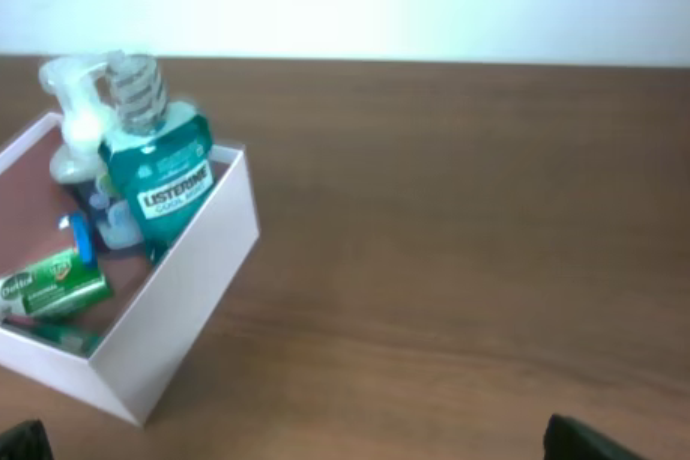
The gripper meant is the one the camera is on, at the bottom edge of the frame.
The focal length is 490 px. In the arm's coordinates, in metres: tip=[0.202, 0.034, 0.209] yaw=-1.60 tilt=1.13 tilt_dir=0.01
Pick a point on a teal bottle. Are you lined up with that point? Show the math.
Teal bottle: at (155, 152)
Spot straight below the gripper: below the picture
Error right in the picture ≈ -0.096 m
Error up in the picture ≈ 0.229 m
Picture right, in the arm's axes = (cos(yaw), sin(yaw)) = (cos(-1.60), sin(-1.60)) = (-0.029, -1.000)
Picture up, in the arm's axes = (-sin(yaw), cos(yaw)) = (1.000, -0.029)
Move = error right × picture right + error up × picture up = -0.096 × (-0.029, -1.000) + 0.229 × (1.000, -0.029) = (0.232, 0.089) m
New position = tip + move = (0.202, 0.034) + (0.232, 0.089) = (0.434, 0.123) m
Length of the move = √(0.232² + 0.089²) = 0.248 m
Lined up (within 0.02 m)? 0.248 ≥ 0.02, so no
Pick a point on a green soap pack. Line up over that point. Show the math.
Green soap pack: at (57, 286)
Spot straight below the gripper: below the picture
Error right in the picture ≈ -0.197 m
Error up in the picture ≈ 0.198 m
Picture right, in the arm's axes = (cos(yaw), sin(yaw)) = (cos(-1.60), sin(-1.60)) = (-0.029, -1.000)
Picture up, in the arm's axes = (-sin(yaw), cos(yaw)) = (1.000, -0.029)
Move = error right × picture right + error up × picture up = -0.197 × (-0.029, -1.000) + 0.198 × (1.000, -0.029) = (0.204, 0.191) m
New position = tip + move = (0.202, 0.034) + (0.204, 0.191) = (0.406, 0.225) m
Length of the move = √(0.204² + 0.191²) = 0.279 m
Lined up already (within 0.02 m)? 0.279 ≥ 0.02, so no
